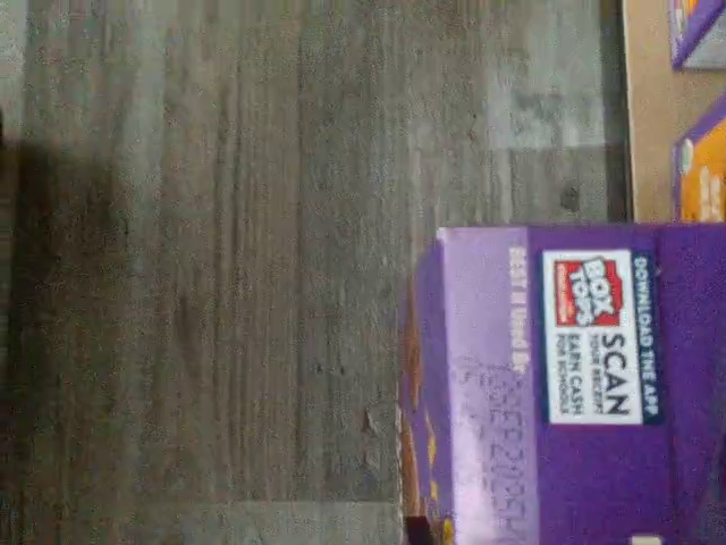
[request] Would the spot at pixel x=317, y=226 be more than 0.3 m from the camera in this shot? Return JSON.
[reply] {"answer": true}
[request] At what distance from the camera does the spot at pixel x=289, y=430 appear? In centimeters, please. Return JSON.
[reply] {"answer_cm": 48.1}
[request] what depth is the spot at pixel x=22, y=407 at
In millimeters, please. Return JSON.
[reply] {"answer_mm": 495}
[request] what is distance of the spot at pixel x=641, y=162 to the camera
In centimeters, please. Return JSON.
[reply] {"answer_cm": 42.3}
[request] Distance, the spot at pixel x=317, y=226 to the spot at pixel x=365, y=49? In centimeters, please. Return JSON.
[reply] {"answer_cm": 14.0}
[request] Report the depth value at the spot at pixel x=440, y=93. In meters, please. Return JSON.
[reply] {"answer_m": 0.510}
